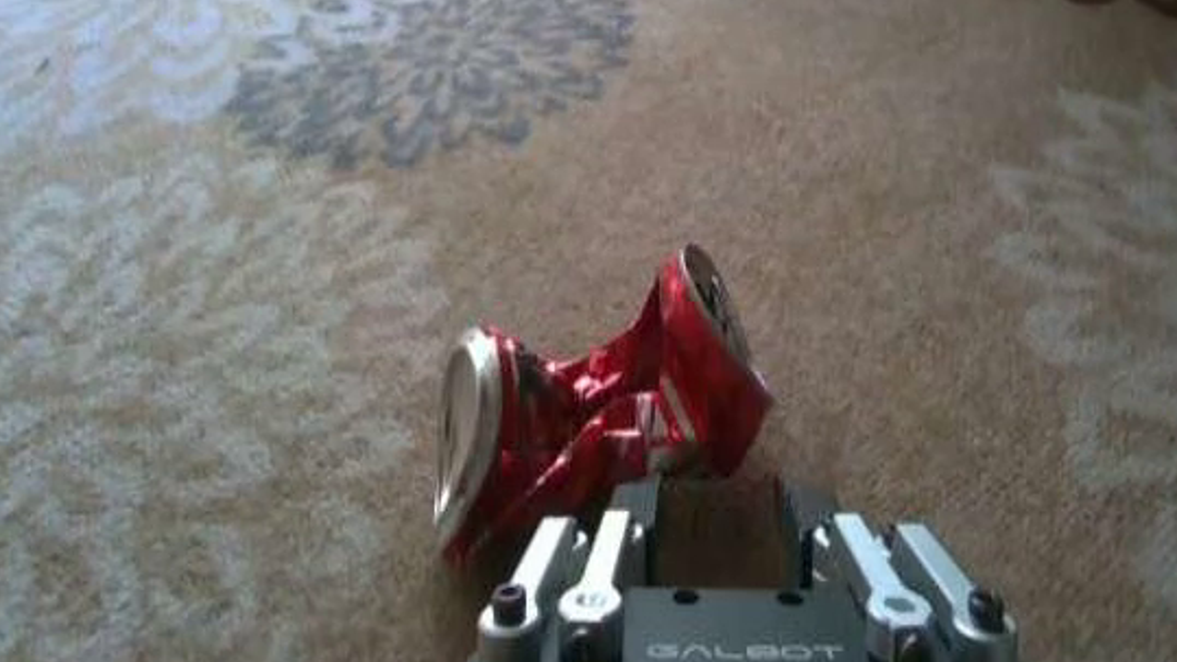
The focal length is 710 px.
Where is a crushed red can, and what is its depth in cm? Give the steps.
Location: (601, 400)
Opposite edges: (437, 464), (745, 345)
Size in the image = sqrt((745 - 437)^2 + (464 - 345)^2) = 330 px
Physical size ≈ 10.4 cm
Distance from the camera = focal length * physical size / size in the image = 710 * 10.4 / 330 = 22.4 cm
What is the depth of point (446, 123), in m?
0.427
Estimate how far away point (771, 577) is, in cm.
21.4
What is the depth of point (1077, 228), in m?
0.337
